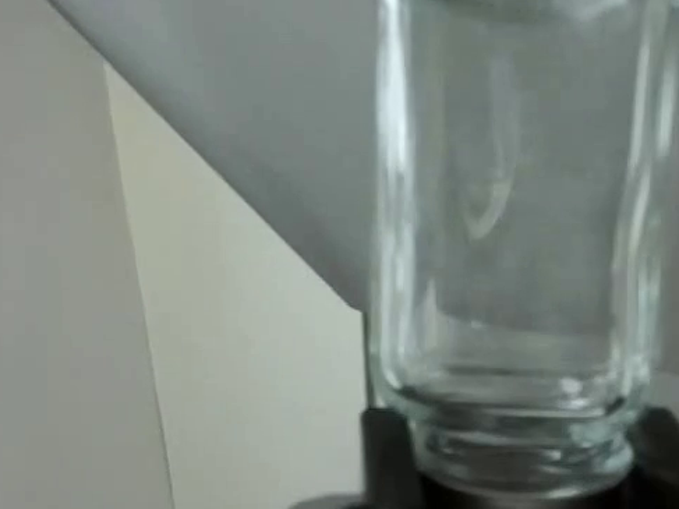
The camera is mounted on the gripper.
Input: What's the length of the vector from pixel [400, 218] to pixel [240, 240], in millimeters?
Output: About 563 millimetres.
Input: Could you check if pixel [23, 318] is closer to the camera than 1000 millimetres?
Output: Yes.
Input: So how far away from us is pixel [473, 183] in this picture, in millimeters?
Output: About 148 millimetres.
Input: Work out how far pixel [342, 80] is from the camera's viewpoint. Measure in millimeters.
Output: About 307 millimetres.
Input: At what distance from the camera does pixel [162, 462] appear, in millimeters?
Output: About 837 millimetres.
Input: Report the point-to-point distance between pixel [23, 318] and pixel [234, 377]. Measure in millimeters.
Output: About 170 millimetres.
